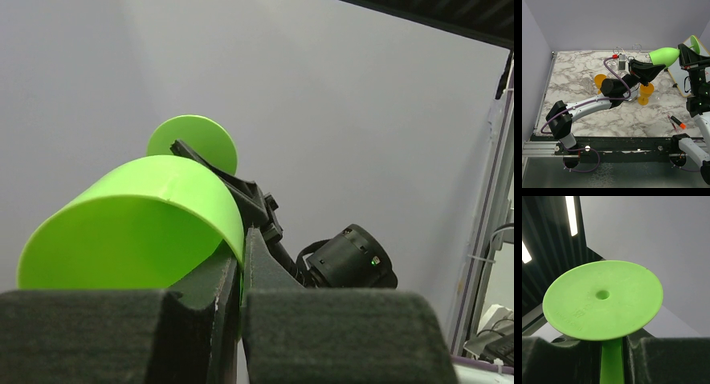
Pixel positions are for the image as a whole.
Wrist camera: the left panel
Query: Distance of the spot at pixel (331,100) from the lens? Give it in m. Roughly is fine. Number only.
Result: 0.59
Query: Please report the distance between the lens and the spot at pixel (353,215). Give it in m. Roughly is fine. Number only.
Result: 0.61
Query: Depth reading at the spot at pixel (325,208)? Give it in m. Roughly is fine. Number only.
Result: 0.60
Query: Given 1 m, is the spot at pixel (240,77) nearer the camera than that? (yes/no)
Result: yes
